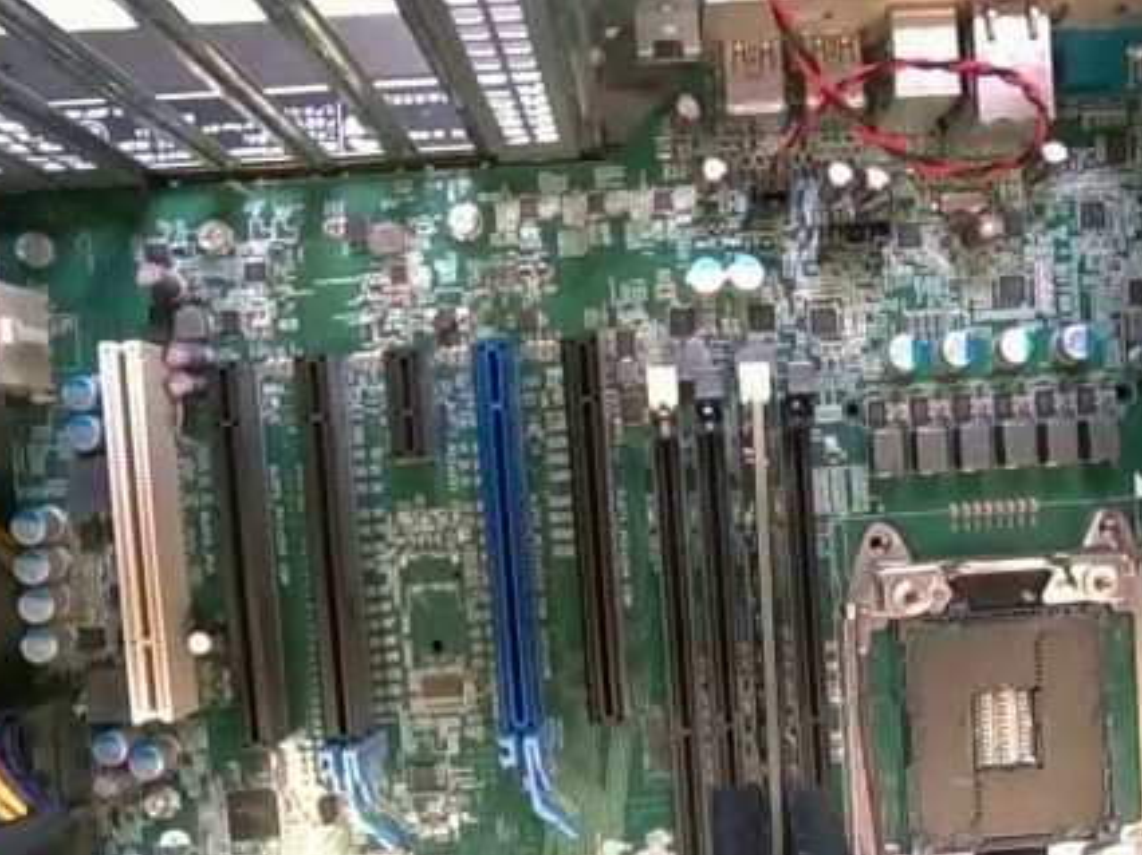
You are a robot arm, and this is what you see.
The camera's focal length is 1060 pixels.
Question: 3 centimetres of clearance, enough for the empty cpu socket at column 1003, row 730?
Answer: No.

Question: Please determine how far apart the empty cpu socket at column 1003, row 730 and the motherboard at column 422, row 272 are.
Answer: Approx. 17.9 centimetres.

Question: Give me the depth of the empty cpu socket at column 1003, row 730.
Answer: Approx. 25.8 centimetres.

